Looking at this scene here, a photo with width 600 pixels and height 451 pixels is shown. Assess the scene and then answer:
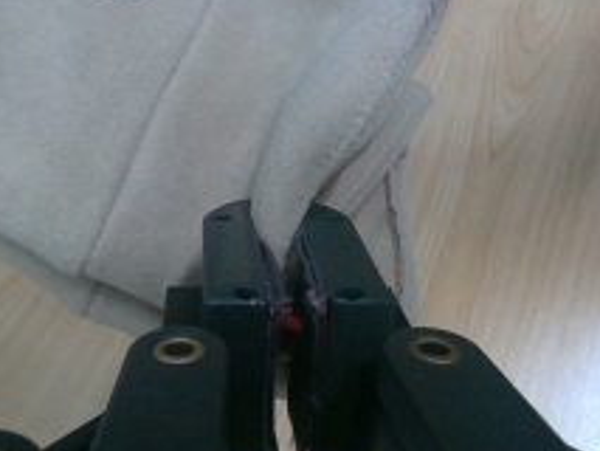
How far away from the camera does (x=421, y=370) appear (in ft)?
0.234

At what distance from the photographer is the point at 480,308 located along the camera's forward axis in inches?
11.82

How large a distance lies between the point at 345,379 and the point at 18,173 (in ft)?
0.280

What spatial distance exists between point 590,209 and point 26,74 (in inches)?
10.95

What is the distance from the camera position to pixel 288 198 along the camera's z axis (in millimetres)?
109

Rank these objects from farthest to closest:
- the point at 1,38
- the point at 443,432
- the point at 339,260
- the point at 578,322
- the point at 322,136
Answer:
the point at 578,322
the point at 1,38
the point at 322,136
the point at 339,260
the point at 443,432

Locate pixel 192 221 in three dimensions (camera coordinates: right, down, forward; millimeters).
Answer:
(-22, -1, 124)

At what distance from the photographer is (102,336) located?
30.7 centimetres

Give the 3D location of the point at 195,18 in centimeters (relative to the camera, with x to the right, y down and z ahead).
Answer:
(-2.4, -4.7, 13.9)

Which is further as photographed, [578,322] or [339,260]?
[578,322]

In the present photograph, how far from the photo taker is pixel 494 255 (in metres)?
0.313

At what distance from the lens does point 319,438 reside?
0.082m

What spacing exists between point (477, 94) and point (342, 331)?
0.310 m

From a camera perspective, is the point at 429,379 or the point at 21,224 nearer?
the point at 429,379

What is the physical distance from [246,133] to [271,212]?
0.027 meters

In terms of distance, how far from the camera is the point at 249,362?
0.079 metres

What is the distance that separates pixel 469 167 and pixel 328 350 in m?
0.276

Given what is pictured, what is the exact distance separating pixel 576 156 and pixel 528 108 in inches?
1.48

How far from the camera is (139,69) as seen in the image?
13.4 centimetres

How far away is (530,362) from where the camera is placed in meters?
0.286

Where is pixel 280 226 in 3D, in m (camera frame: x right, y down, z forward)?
(-0.004, 0.000, 0.107)

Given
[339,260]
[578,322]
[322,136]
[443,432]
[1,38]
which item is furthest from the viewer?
[578,322]

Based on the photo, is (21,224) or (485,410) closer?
(485,410)
